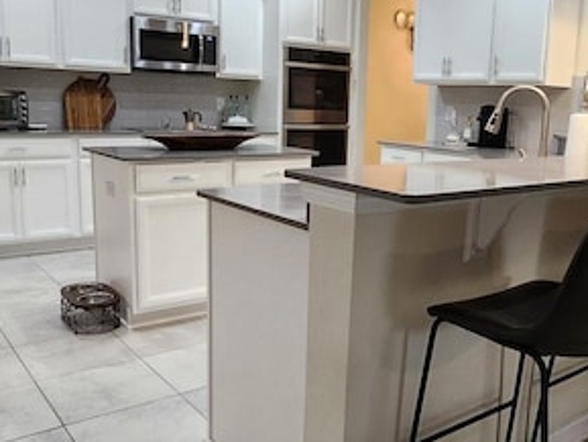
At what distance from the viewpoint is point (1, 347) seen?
10.6 feet

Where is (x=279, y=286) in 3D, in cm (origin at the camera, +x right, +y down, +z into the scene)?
(-3, 19, 183)

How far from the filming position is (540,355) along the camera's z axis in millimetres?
1357

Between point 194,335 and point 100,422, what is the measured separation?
909 mm

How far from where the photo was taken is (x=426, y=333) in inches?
67.0

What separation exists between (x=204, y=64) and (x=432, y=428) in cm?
440

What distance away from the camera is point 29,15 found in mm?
4857

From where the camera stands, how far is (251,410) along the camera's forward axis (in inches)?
80.2

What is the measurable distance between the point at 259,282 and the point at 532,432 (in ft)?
3.52

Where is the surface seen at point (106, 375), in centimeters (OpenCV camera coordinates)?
(-81, 68, 290)

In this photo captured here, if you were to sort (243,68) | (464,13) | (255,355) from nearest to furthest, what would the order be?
(255,355), (464,13), (243,68)

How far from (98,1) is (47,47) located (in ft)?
1.75

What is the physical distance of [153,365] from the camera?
3003mm

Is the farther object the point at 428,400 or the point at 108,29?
the point at 108,29

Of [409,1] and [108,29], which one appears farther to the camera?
[409,1]

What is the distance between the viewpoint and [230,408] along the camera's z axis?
7.06 ft

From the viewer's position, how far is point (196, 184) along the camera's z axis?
344cm

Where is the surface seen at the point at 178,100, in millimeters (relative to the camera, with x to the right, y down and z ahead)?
(-1024, -1101, 5897)

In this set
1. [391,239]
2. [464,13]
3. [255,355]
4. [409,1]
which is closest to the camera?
[391,239]

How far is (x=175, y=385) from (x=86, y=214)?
8.43 ft

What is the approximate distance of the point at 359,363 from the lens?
1.56 metres

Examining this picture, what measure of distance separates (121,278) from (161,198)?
0.53 m

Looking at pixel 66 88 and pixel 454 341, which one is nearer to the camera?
pixel 454 341
